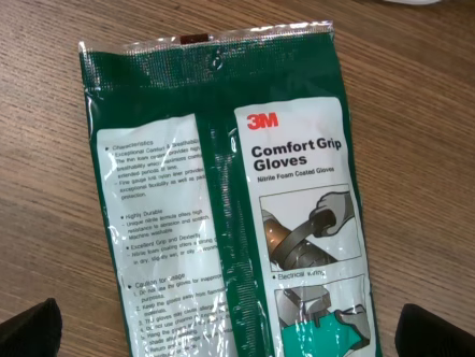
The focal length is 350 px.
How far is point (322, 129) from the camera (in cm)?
18.4
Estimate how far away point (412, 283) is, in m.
0.196
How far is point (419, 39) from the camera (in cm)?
20.3
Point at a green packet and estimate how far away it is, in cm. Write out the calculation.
Position in the image: (218, 111)
Opposite edges: (106, 233), (358, 195)
Apparent size = √((358 − 106)² + (233 − 195)²) = 255 px
Physical size ≈ 13.3 cm
Depth = focal length × physical size ÷ apparent size = 350 × 13.3 ÷ 255 = 18.3 cm
